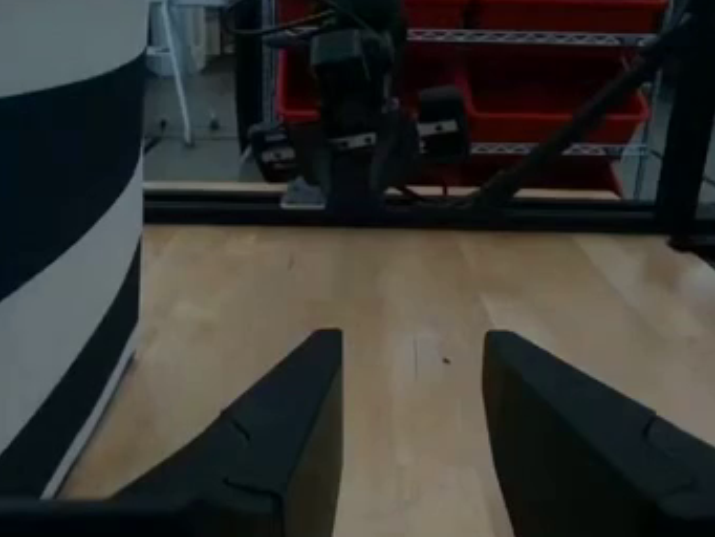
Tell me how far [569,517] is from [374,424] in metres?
0.34

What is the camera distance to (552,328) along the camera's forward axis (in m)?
0.53

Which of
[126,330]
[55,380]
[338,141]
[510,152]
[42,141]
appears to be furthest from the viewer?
[510,152]

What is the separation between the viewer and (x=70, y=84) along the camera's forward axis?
22.1cm

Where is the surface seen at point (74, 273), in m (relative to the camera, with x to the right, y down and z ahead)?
(-0.119, 0.002, 0.285)

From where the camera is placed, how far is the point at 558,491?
0.08 metres

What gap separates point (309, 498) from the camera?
7.1 cm

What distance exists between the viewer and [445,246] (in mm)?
695

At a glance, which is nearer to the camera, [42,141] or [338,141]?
[42,141]

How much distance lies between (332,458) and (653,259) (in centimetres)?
66.3

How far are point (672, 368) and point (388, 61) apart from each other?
321mm

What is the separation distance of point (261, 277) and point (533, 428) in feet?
1.74

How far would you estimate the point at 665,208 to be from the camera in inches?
29.68

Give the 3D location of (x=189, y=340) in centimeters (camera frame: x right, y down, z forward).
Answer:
(-12.3, 5.3, 50.0)

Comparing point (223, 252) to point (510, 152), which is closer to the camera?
point (223, 252)

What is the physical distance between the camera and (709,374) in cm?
46.8

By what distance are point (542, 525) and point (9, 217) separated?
0.604 ft

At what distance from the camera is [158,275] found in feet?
1.99

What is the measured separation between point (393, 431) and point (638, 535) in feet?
1.14

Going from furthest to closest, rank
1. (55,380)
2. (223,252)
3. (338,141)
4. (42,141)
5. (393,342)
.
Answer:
(223,252)
(338,141)
(393,342)
(55,380)
(42,141)

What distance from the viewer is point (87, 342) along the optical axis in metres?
0.33

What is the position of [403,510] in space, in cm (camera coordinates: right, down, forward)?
(2.3, 12.0, 33.9)

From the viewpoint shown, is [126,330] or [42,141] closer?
[42,141]
